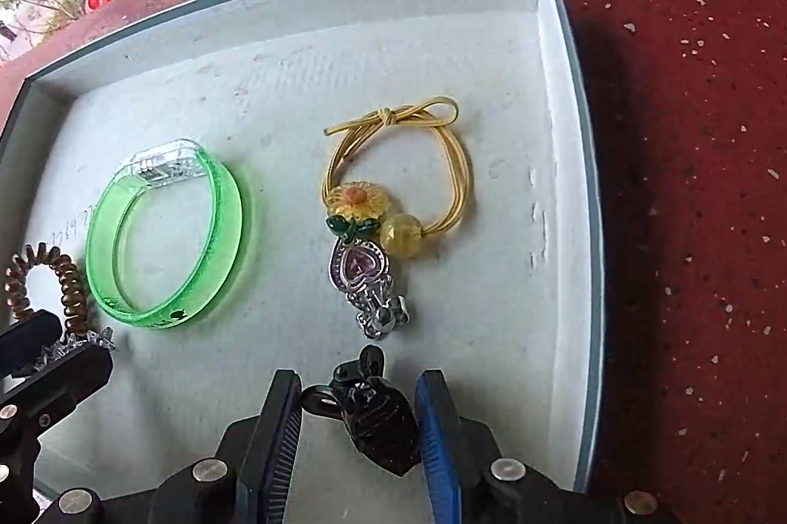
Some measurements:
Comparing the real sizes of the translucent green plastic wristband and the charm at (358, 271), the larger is the translucent green plastic wristband.
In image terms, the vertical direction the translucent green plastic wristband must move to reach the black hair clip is down.
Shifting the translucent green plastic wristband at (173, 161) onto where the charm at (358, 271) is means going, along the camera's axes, 7.3 cm to the right, 4.4 cm down and 3.1 cm back.
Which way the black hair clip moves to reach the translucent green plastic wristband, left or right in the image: left.
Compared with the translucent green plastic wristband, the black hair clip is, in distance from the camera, closer.
